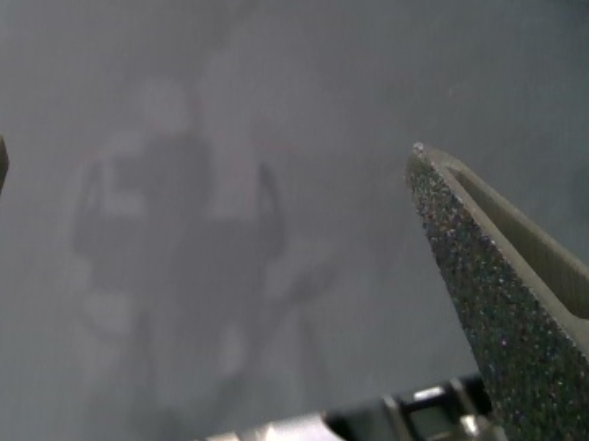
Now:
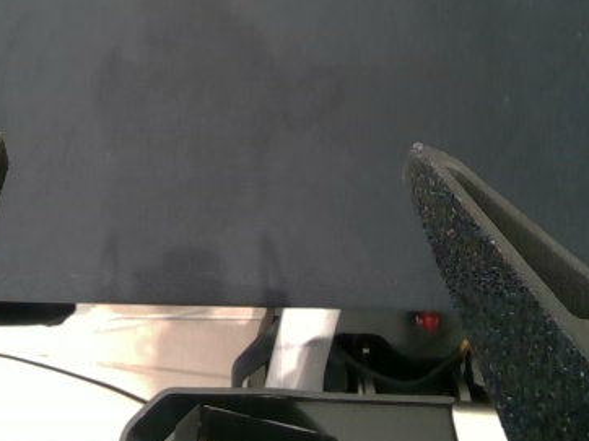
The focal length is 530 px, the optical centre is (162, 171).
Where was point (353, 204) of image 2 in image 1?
[271, 315]
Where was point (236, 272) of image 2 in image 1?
[173, 410]
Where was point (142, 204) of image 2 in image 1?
[60, 371]
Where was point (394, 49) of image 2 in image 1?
[277, 144]
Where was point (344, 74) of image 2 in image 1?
[230, 184]
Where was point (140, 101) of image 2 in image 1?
[26, 269]
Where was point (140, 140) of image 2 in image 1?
[38, 309]
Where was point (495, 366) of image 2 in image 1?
on the gripper
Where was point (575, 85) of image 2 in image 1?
[469, 135]
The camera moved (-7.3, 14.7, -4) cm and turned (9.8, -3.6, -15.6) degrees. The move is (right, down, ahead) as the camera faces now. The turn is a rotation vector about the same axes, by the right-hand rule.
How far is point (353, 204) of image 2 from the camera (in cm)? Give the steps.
Match in image 1: (271, 315)
Lens distortion: small
Corrected for the turn = (271, 315) rotated by (-9.8, 3.6, 15.6) degrees = (255, 451)
Parallax in y = 451 - 204 = 247 px
Pixels from centre = 451 - 171 = 280 px
Depth = (focal length * move down - pixels from centre * move ahead) / parallax = (530 * 14.7 - 280 * (-4)) / 247 = (7791 - (-1120)) / 247 = 8911 / 247 = 36.1 cm
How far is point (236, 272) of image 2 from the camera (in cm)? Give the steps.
Match in image 1: (173, 410)
Lens distortion: small
Corrected for the turn = (173, 410) rotated by (-9.8, 3.6, 15.6) degrees = (124, 526)
Parallax in y = 526 - 272 = 254 px
Pixels from centre = 526 - 171 = 355 px
Depth = (focal length * move down - pixels from centre * move ahead) / parallax = (530 * 14.7 - 355 * (-4)) / 254 = (7791 - (-1420)) / 254 = 9211 / 254 = 36.3 cm
